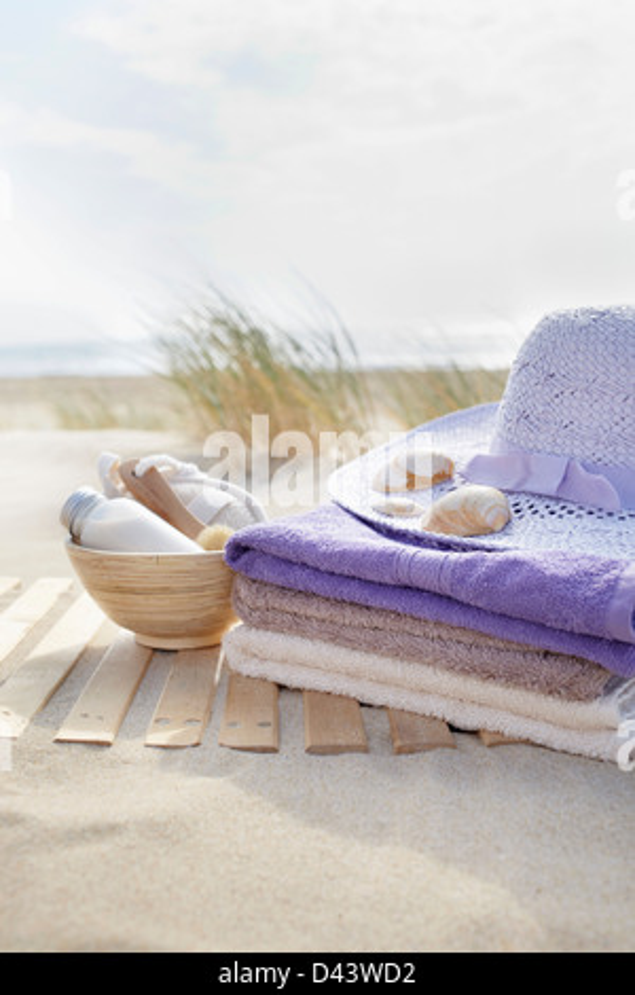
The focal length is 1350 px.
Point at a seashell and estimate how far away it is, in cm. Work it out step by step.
Location: (468, 513)
Edges: (422, 519), (509, 507)
Apparent span = √((509 − 422)² + (519 − 507)²) = 88 px
True span ≈ 7.2 cm
Depth = focal length × true span / apparent span = 1350 × 7.2 / 88 = 110.5 cm
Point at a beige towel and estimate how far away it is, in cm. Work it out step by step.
Location: (420, 640)
Edges: (233, 598), (619, 678)
Apparent span = √((619 − 233)² + (678 − 598)²) = 394 px
True span ≈ 30.4 cm
Depth = focal length × true span / apparent span = 1350 × 30.4 / 394 = 104.2 cm
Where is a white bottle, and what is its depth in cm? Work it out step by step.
Location: (119, 526)
Edges: (62, 509), (202, 551)
Apparent span = √((202 − 62)² + (551 − 509)²) = 146 px
True span ≈ 12.5 cm
Depth = focal length × true span / apparent span = 1350 × 12.5 / 146 = 115.6 cm
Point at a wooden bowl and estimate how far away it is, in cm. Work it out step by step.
Location: (159, 593)
Edges: (73, 566), (236, 617)
Apparent span = √((236 − 73)² + (617 − 566)²) = 171 px
True span ≈ 14.5 cm
Depth = focal length × true span / apparent span = 1350 × 14.5 / 171 = 114.5 cm
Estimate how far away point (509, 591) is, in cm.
98.0
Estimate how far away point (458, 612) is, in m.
1.010
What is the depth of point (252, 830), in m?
0.913
